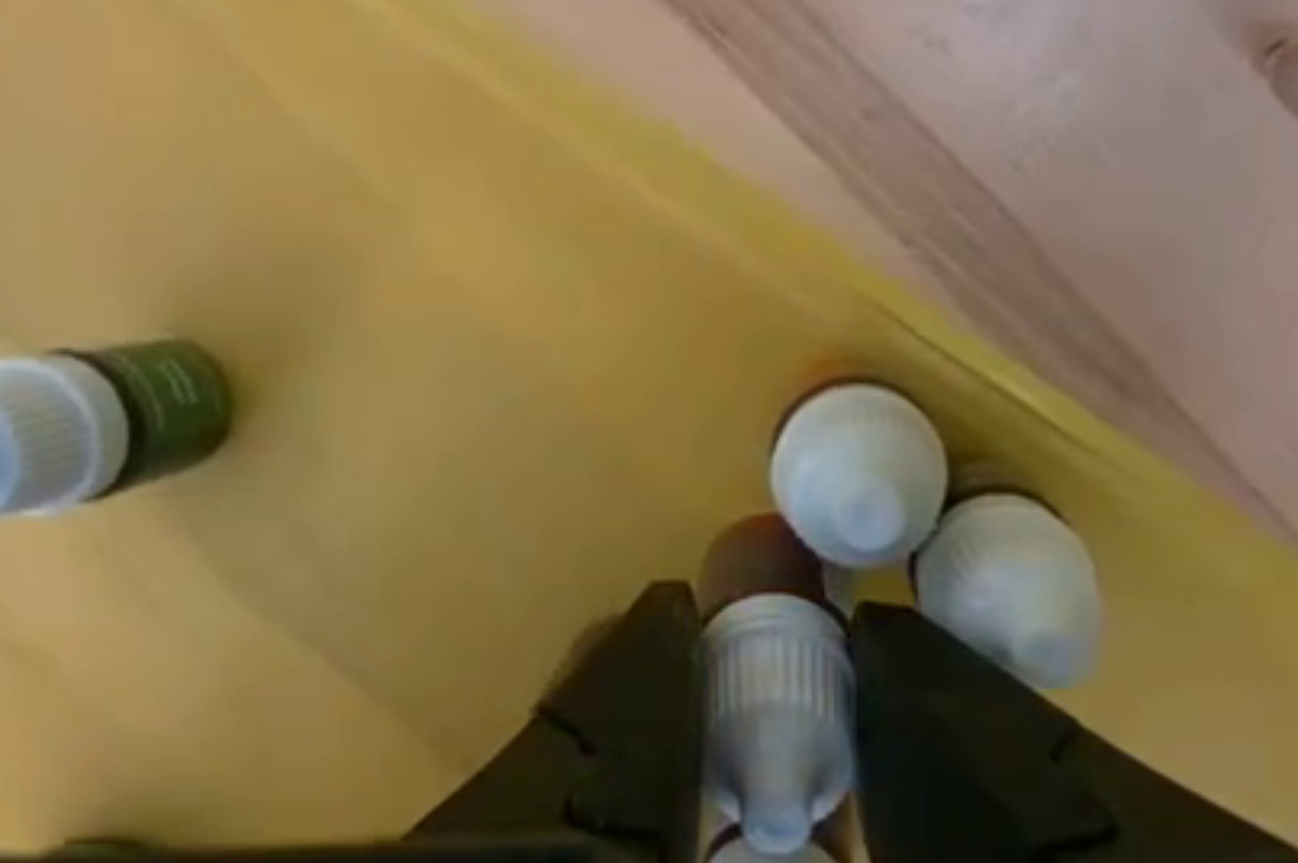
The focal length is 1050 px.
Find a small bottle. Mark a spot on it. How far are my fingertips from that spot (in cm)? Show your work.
Where the fingertips would meet: pixel (788, 637), depth ≈ 11.0 cm
Small bottle: pixel (62, 426), depth ≈ 11.4 cm
Forward = object depth − fingertip depth = 11.4 − 11.0 = 0.4 cm
Right of the fingertips ≈ -8.0 cm
Down from the fingertips ≈ -2.2 cm
Distance = √(forward² + right² + down²) = √(0.4² + (-8.0)² + (-2.2)²) = 8.3 cm
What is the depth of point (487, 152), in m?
0.14
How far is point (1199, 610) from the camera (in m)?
0.14
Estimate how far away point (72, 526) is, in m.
0.15
